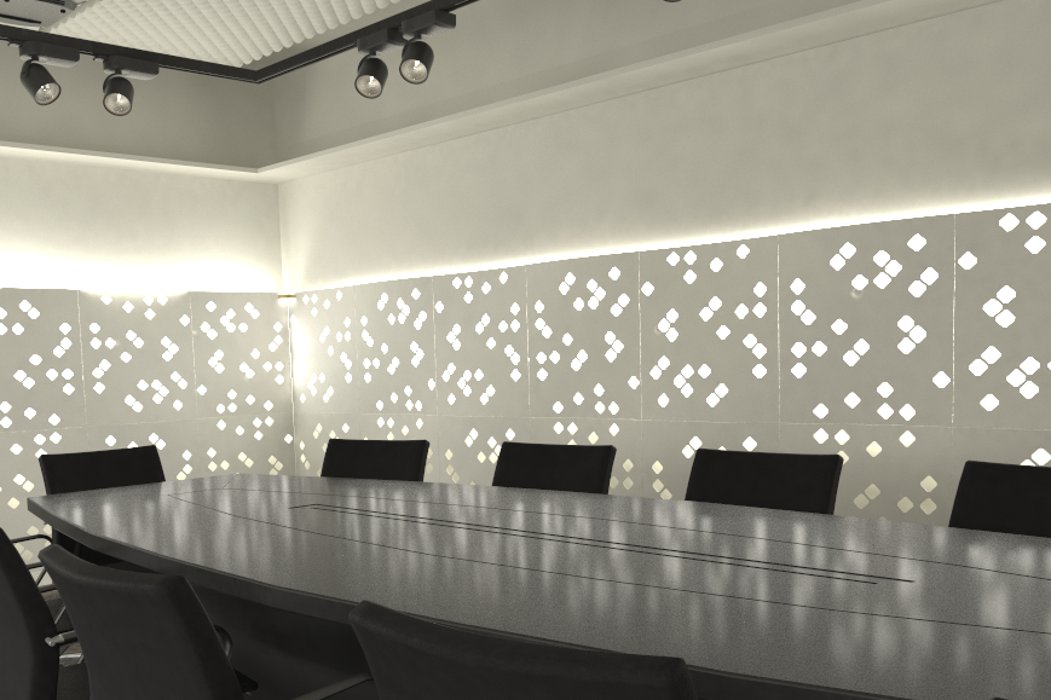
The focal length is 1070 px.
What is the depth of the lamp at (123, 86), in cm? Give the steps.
Edge pixels: (121, 55), (121, 116)
True span ~ 20.4 cm
Apparent span = 116 - 55 = 61 px
Depth = focal length * true span / apparent span = 1070 * 20.4 / 61 = 357.8 cm
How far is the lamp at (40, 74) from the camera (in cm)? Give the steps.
Edge pixels: (44, 42), (44, 105)
True span ~ 20.2 cm
Apparent span = 105 - 42 = 63 px
Depth = focal length * true span / apparent span = 1070 * 20.2 / 63 = 343.1 cm
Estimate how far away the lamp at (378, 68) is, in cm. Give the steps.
Edge pixels: (398, 26), (361, 96)
True span ~ 25.5 cm
Apparent span = sqrt((398 - 361)**2 + (96 - 26)**2) = 79 px
Depth = focal length * true span / apparent span = 1070 * 25.5 / 79 = 345.4 cm
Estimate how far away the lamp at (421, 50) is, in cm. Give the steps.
Edge pixels: (446, 10), (407, 82)
True span ~ 25.2 cm
Apparent span = sqrt((446 - 407)**2 + (82 - 10)**2) = 82 px
Depth = focal length * true span / apparent span = 1070 * 25.2 / 82 = 328.8 cm
